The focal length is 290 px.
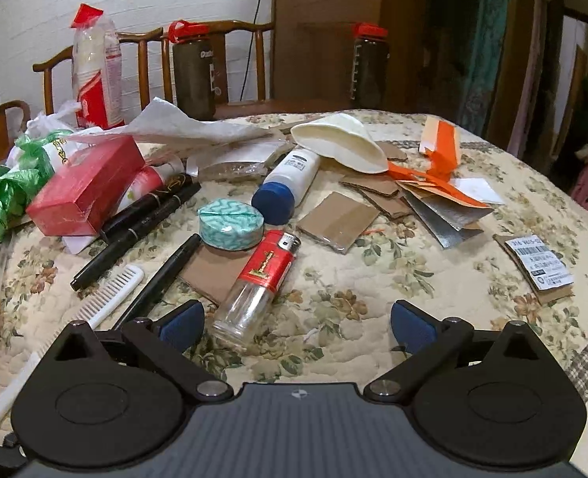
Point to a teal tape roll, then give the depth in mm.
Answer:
[230,223], 193 mm

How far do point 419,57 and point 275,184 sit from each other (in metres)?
0.759

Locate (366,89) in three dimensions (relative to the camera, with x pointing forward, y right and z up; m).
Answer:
(0.497, 0.136, 0.282)

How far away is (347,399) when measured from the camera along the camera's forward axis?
5.5 centimetres

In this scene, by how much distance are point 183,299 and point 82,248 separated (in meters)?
0.112

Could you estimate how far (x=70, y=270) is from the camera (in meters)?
0.176

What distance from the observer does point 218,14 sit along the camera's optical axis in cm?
104.8

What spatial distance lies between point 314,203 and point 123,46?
1308 mm

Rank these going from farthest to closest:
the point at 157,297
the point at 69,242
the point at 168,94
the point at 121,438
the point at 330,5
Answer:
the point at 168,94 > the point at 330,5 > the point at 69,242 > the point at 157,297 > the point at 121,438

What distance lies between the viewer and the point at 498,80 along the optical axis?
85.7cm

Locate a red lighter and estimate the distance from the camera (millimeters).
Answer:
[261,280], 165 millimeters

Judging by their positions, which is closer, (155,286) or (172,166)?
(155,286)

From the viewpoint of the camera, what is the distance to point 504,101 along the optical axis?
92.3 cm

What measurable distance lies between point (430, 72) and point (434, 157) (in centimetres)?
62.5

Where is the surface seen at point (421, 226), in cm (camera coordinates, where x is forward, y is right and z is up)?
(22.5, 10.4, 1.0)

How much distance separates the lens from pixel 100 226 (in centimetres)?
19.6

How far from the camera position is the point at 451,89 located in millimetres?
841

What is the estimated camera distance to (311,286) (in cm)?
17.7

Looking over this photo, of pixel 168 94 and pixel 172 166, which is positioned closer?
pixel 172 166

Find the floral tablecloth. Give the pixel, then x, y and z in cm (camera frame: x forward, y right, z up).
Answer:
(330,292), at (17.4, 2.2, -3.2)
